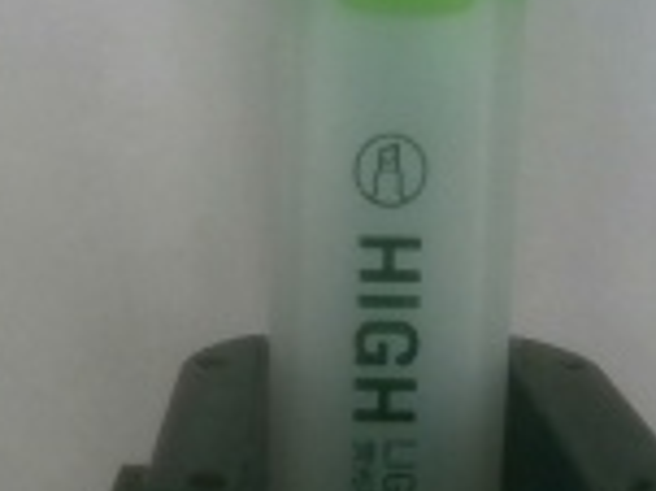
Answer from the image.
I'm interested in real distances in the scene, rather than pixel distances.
The distance of the spot at pixel (514, 297) from the spot at pixel (202, 310) is about 0.04m.
The distance of the spot at pixel (41, 293) from the spot at pixel (123, 45) is about 0.03m.
The distance of the spot at pixel (93, 115) from the spot at pixel (193, 349) is about 0.03m.
In camera coordinates, the spot at pixel (167, 158) has a depth of 0.13m.
